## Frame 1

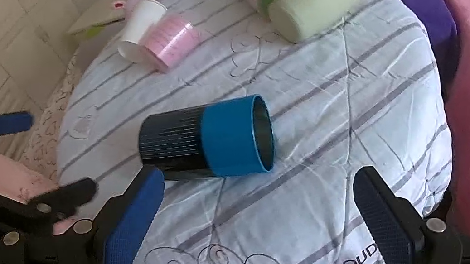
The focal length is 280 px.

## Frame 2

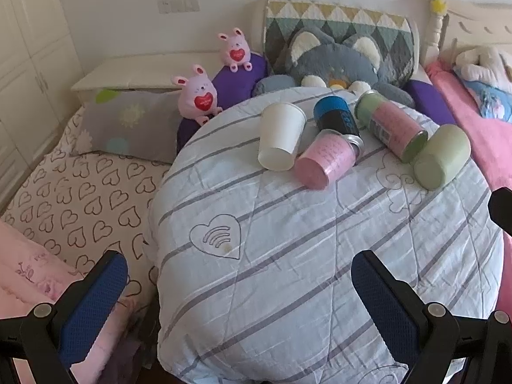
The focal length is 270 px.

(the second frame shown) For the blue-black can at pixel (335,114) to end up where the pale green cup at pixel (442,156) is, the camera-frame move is 147 mm right, 66 mm down and 77 mm back.
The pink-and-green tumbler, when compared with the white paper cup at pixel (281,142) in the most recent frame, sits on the right.
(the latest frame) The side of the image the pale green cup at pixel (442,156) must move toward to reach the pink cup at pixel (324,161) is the left.
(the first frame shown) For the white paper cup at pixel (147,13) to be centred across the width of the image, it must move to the right.
